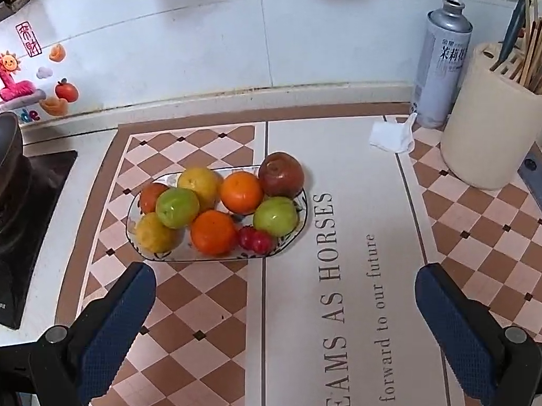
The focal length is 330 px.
Prompt: To centre the cream utensil holder at x=497, y=119 in the next shot, should the wrist yaw left or right?
Response: Right.

Prompt: Sharing only one half of the picture, right or left, which half would mostly leave out the cream utensil holder at x=497, y=119?
Response: Left.

